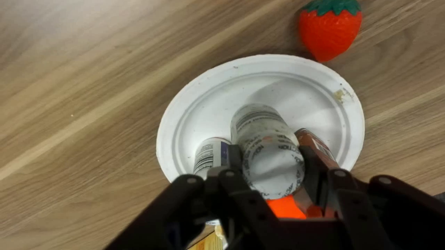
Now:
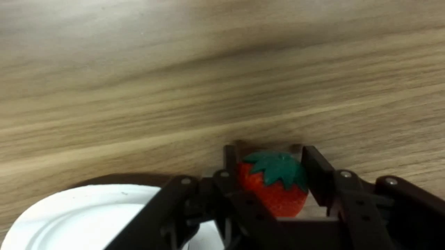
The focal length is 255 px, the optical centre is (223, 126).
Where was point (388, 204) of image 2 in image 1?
on the gripper
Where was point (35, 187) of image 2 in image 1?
[164, 94]
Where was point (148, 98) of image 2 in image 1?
out of view
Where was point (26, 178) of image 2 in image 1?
[156, 89]
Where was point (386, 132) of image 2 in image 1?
out of view
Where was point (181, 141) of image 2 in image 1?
[264, 15]
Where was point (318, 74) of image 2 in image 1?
out of view
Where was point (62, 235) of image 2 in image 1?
[192, 127]
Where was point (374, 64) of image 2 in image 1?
out of view
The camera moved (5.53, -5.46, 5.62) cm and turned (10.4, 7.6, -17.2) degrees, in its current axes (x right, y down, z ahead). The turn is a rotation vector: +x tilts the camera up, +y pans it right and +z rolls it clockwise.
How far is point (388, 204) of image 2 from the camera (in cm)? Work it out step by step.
Same point in image 1: it moves with the camera, so can't triangulate
Depth ≈ 11.3 cm
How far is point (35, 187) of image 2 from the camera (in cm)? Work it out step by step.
Same point in image 1: (164, 94)
Lens distortion: small
With the camera's turn undone = (164, 94) rotated by (-10.4, -7.6, 17.2) degrees = (134, 118)
Parallax in x = 134 - 35 = 99 px
Pixels from centre = 134 - 223 = -89 px
Depth = (focal length × move right - pixels from centre × move ahead) / parallax = (255 × 5.53 - (-89) × 5.62) / 99 = (1410.15 - (-500.18)) / 99 = 1910.33 / 99 = 19.3 cm
